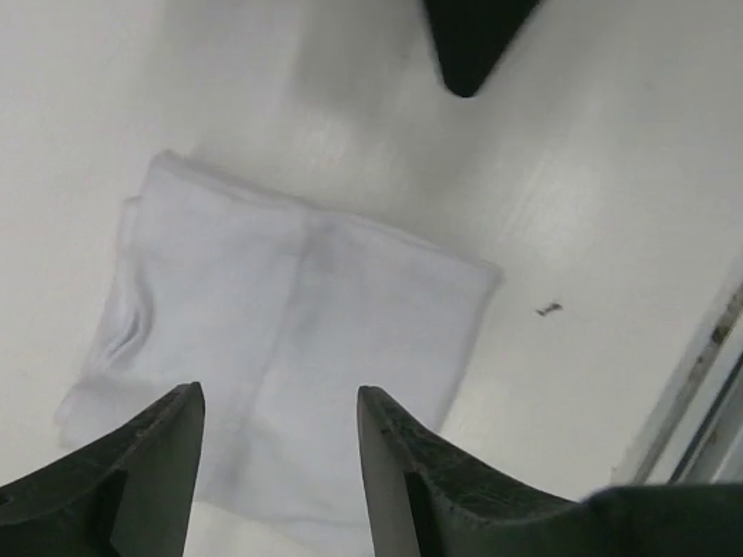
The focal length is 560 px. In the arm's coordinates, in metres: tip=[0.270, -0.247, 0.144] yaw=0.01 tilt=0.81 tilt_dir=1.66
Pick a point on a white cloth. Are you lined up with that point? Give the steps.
White cloth: pixel (286, 304)
Going straight down, the gripper lands at: (310, 344)
Offset right in the image ≈ -0.012 m
Offset up in the image ≈ 0.021 m
Image right, in the arm's axes = (cos(yaw), sin(yaw)) = (cos(0.01), sin(0.01)) = (1.000, 0.010)
Image up, in the arm's axes = (-sin(yaw), cos(yaw)) = (-0.010, 1.000)
Move = offset right × image right + offset up × image up = -0.012 × (1.000, 0.010) + 0.021 × (-0.010, 1.000) = (-0.012, 0.021) m
Target = tip + move = (0.270, -0.247) + (-0.012, 0.021) = (0.258, -0.226) m
Distance to move = √((-0.012)² + 0.021²) = 0.024 m
Lined up (within 0.02 m)? 0.024 ≥ 0.02, so no
